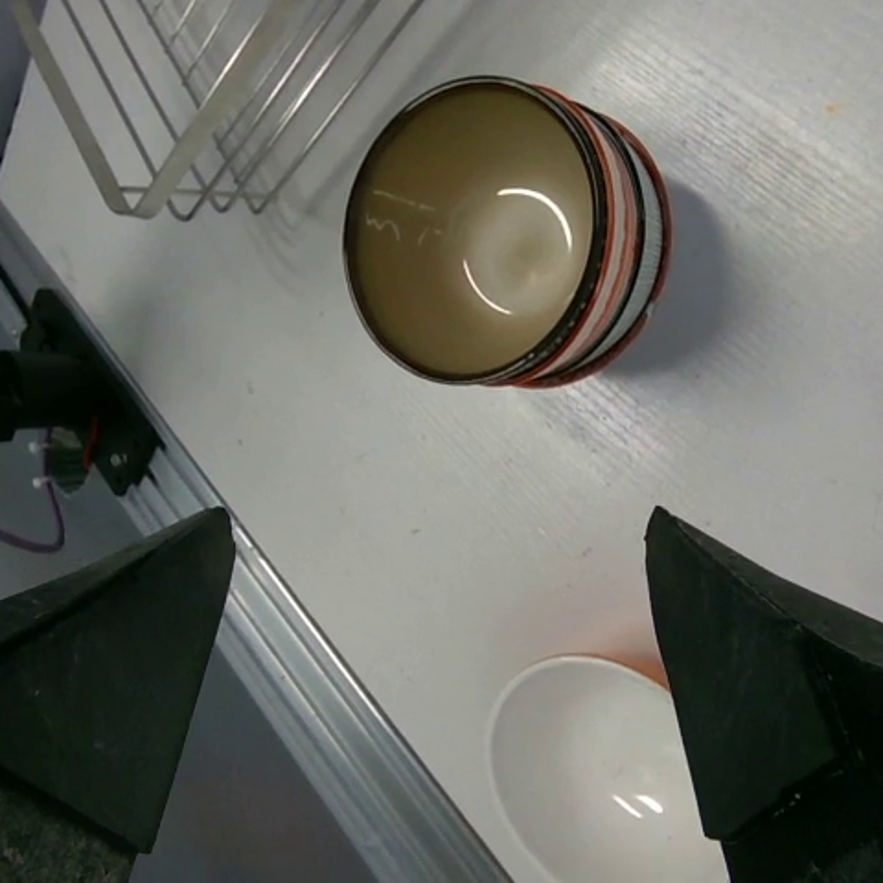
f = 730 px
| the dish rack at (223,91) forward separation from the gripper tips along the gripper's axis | 256 mm |
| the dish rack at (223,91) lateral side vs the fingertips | left |
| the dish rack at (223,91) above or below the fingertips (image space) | above |
